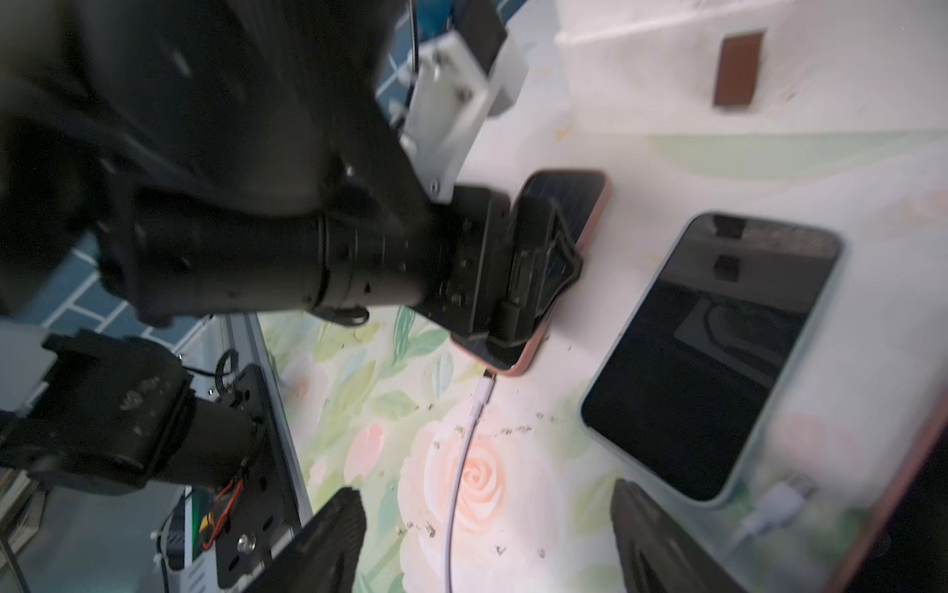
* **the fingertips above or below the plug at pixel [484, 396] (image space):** below
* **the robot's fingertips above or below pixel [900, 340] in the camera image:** below
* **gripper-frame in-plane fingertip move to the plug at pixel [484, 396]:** right: 0.3 cm and down: 6.5 cm
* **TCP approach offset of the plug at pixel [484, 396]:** 11.7 cm
